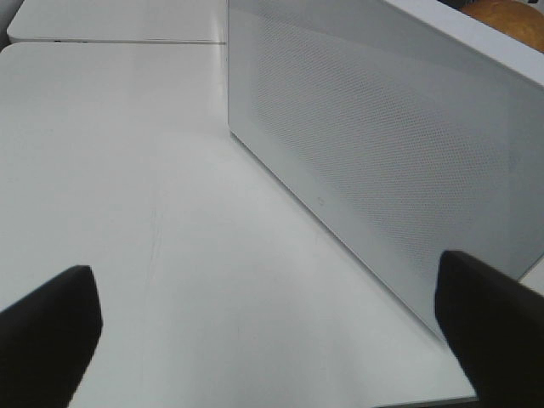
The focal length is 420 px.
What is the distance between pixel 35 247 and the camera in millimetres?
423

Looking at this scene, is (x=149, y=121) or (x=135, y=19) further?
(x=135, y=19)

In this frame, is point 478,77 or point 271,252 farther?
point 271,252

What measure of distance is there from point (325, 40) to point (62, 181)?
0.337m

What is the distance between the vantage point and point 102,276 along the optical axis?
0.407 metres

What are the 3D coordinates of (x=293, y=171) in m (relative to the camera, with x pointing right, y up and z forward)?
(0.026, 0.016, 0.459)

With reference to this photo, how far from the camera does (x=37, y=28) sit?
2.262 ft

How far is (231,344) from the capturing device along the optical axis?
0.371 metres

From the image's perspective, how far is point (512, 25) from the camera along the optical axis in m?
0.476

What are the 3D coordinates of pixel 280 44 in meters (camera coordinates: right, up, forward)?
(0.010, 0.128, 0.382)

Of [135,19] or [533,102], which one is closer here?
[533,102]

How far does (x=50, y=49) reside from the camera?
65.6 cm

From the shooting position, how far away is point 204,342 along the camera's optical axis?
37.1 centimetres

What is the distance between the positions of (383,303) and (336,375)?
0.085m

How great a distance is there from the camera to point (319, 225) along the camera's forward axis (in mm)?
464

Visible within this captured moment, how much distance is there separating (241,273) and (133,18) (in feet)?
1.754

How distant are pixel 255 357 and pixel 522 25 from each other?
0.456 meters

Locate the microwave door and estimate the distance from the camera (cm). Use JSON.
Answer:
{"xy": [382, 153], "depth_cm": 33.4}
